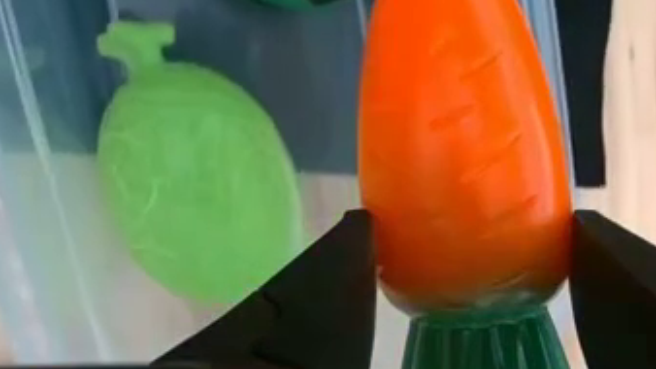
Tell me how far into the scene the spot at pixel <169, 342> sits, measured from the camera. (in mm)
228 millimetres

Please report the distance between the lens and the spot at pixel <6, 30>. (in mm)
195 millimetres

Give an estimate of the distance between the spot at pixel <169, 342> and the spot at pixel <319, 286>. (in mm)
164 millimetres

